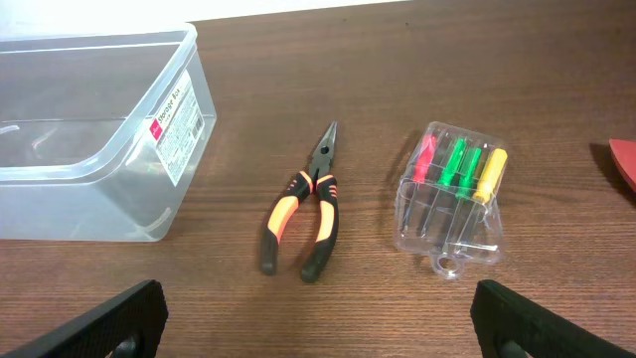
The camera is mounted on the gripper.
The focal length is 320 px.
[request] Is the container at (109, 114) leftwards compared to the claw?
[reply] yes
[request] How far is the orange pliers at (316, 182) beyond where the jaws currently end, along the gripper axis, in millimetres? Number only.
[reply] 181
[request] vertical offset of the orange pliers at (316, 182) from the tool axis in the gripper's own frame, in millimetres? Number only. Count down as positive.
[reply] 49
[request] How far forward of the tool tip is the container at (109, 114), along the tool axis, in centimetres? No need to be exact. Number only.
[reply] 30
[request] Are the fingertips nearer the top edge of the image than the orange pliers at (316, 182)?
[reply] no
